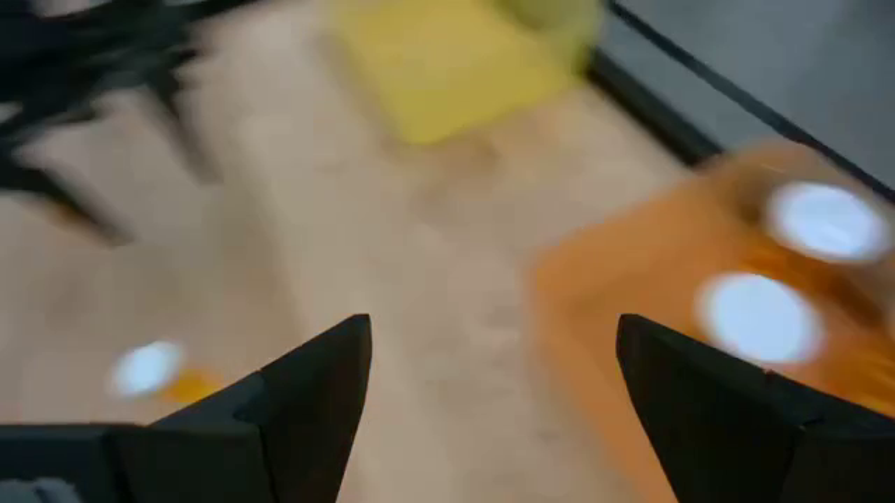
Aligning the TCP with the round white cap seen at (825, 224) requires a shift to the right.
Looking through the camera, the round white cap seen at (825, 224) is about 22.5 cm away.
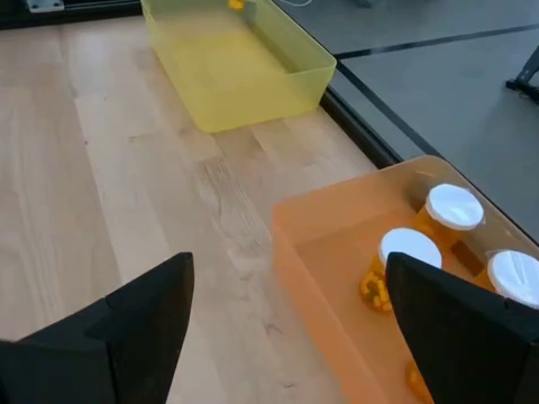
Aligning the TCP with the round white cap seen at (523, 281) requires a shift to the right.
Looking through the camera, the round white cap seen at (523, 281) is about 25.8 cm away.
